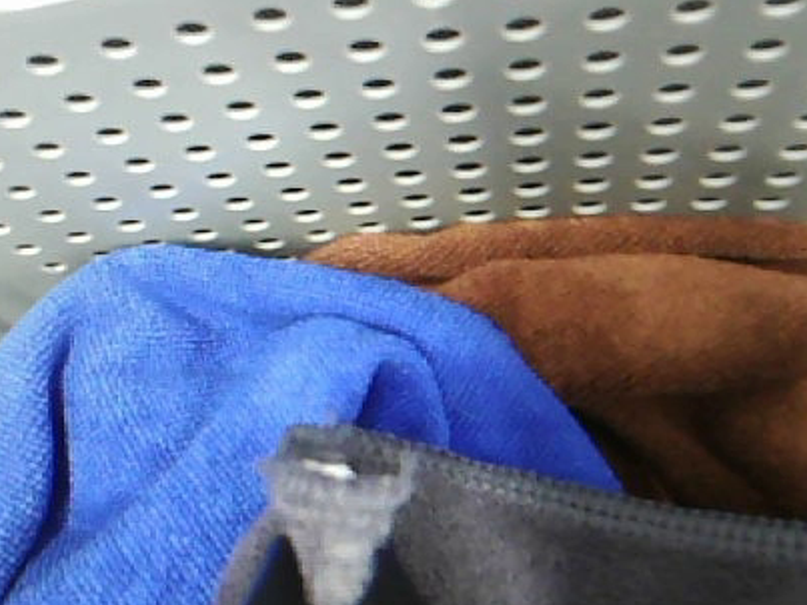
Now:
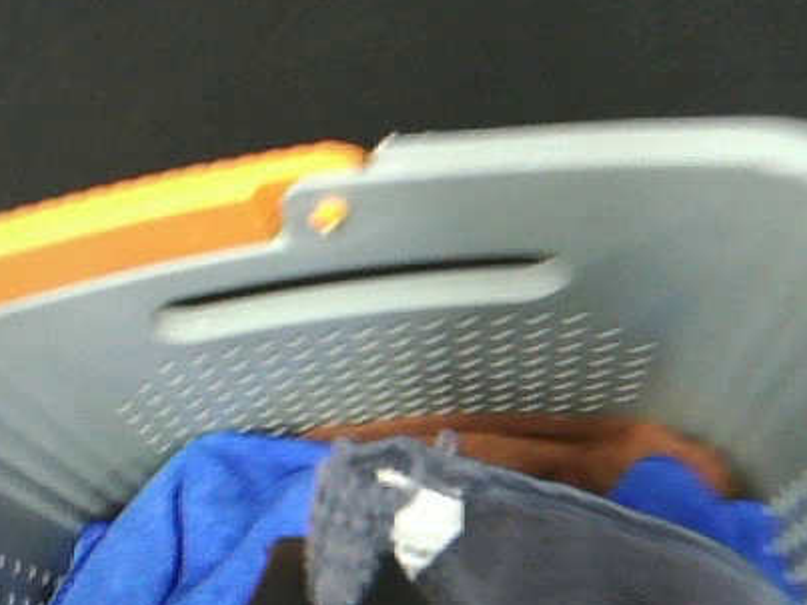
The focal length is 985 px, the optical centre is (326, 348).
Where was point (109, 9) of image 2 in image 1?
out of view
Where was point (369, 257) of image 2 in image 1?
out of view
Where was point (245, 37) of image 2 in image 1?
out of view
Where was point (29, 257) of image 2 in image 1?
out of view
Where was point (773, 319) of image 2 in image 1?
out of view
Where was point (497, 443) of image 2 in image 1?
[705, 278]
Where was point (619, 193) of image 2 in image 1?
out of view
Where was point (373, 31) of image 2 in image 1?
out of view
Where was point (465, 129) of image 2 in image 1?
out of view
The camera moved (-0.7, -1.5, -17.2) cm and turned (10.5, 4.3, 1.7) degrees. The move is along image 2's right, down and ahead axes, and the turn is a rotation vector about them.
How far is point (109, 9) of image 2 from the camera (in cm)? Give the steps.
In image 1: out of view, so can't triangulate
Estimated depth ~ 51.2 cm
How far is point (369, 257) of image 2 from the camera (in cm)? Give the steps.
In image 1: out of view, so can't triangulate
Estimated depth ~ 25.9 cm
